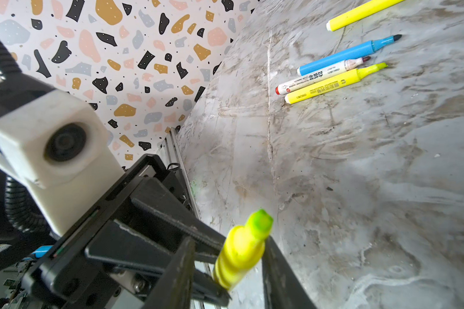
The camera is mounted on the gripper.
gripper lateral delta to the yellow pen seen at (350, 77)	Right by 15.0cm
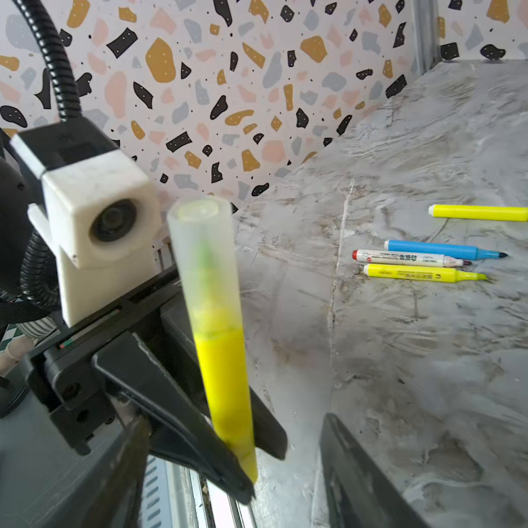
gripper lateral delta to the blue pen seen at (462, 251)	Right by 26.6cm
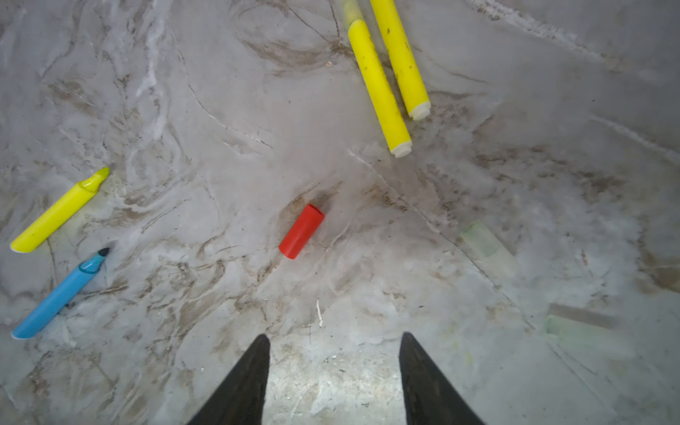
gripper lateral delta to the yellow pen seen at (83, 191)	Left by 22.6cm
